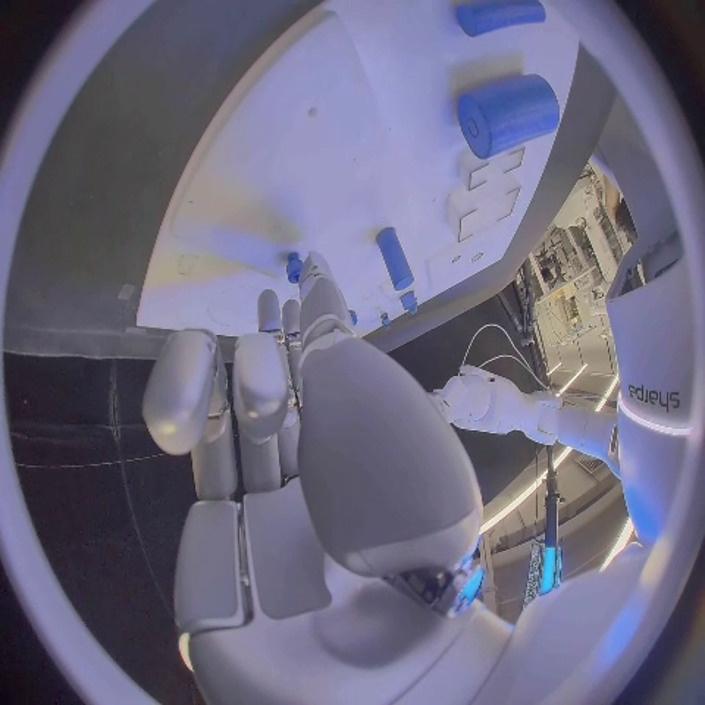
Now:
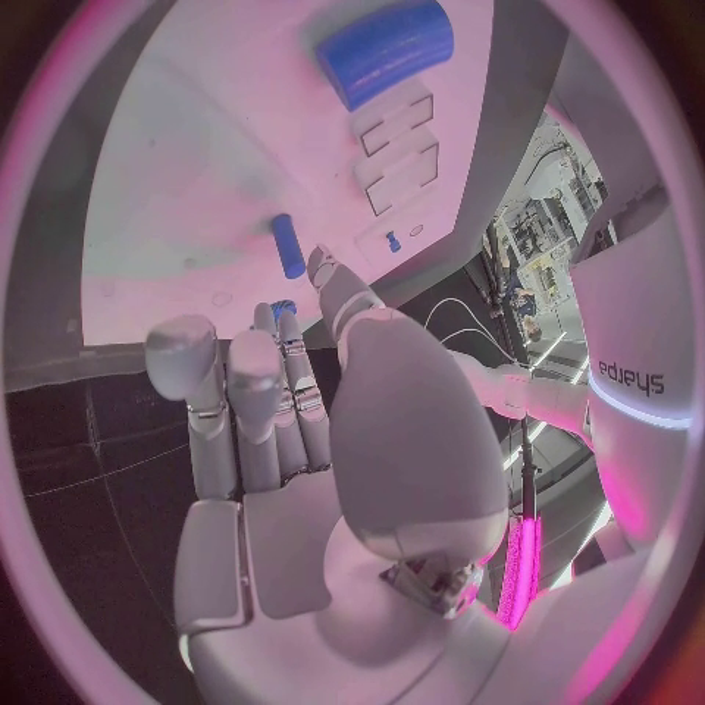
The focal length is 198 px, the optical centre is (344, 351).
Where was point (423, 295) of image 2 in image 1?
[460, 318]
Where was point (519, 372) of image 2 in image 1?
[551, 399]
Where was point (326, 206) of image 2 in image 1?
[420, 225]
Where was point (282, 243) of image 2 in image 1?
[393, 252]
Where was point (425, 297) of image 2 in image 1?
[461, 320]
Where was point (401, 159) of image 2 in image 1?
[491, 197]
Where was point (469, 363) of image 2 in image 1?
[508, 388]
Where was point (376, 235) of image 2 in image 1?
[447, 257]
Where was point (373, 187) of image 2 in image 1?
[466, 217]
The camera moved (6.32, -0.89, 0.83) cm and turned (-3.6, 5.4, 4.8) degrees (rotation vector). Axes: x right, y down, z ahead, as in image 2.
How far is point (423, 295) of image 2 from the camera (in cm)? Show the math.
In image 1: (460, 318)
Lens distortion: too large to triangulate
Estimated depth ≈ 71.9 cm
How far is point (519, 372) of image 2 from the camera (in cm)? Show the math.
In image 1: (551, 399)
Lens distortion: too large to triangulate
Estimated depth ≈ 38.8 cm
